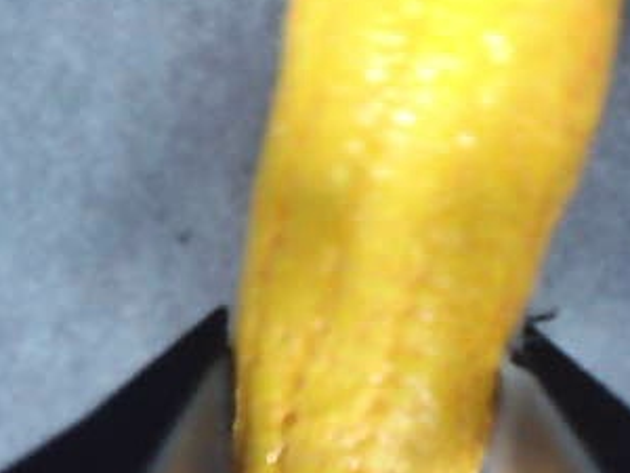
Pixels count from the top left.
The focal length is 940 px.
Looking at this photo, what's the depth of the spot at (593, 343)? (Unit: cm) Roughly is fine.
The depth is 15cm.
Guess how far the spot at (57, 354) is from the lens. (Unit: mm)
It's about 154mm away.
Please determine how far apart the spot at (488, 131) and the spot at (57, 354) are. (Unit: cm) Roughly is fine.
I'd say 9cm.
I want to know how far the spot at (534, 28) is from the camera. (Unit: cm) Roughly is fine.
It's 10cm away.
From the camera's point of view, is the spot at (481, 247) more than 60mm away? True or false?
True
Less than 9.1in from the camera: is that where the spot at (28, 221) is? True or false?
True
